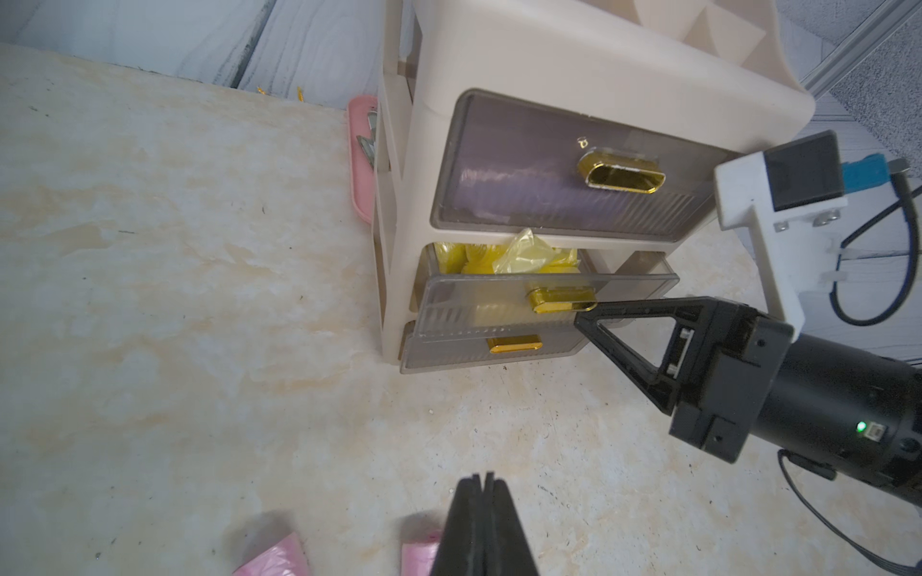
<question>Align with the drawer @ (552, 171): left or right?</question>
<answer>right</answer>
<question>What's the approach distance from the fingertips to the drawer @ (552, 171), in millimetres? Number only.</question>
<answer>118</answer>
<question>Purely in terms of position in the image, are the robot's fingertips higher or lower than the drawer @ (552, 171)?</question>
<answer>lower</answer>
